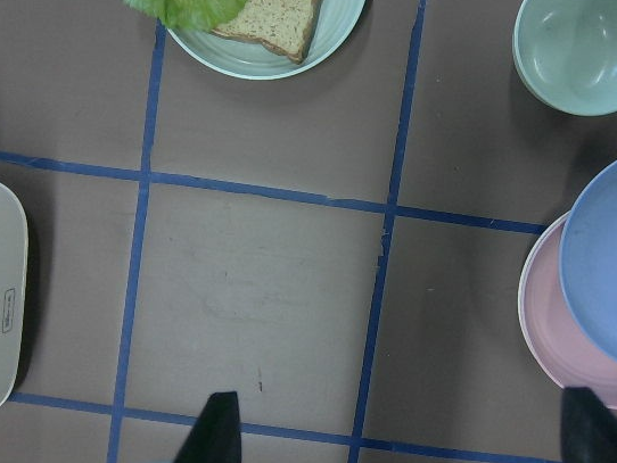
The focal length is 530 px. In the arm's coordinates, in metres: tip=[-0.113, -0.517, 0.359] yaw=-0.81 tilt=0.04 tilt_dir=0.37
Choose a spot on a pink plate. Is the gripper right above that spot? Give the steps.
Pink plate: at (565, 335)
Going straight down, the gripper lands at: (362, 246)
Offset right in the image ≈ 0.202 m
Offset up in the image ≈ -0.092 m
Image right, in the arm's axes = (cos(yaw), sin(yaw)) = (cos(-0.81), sin(-0.81)) = (0.689, -0.724)
Image up, in the arm's axes = (-sin(yaw), cos(yaw)) = (0.724, 0.689)
Move = offset right · image right + offset up · image up = 0.202 · (0.689, -0.724) + (-0.092) · (0.724, 0.689) = (0.073, -0.210) m
New position = tip + move = (-0.113, -0.517) + (0.073, -0.210) = (-0.040, -0.727) m
Distance to move = √(0.073² + (-0.210)²) = 0.222 m
Lined up (within 0.02 m)? 0.222 ≥ 0.02, so no
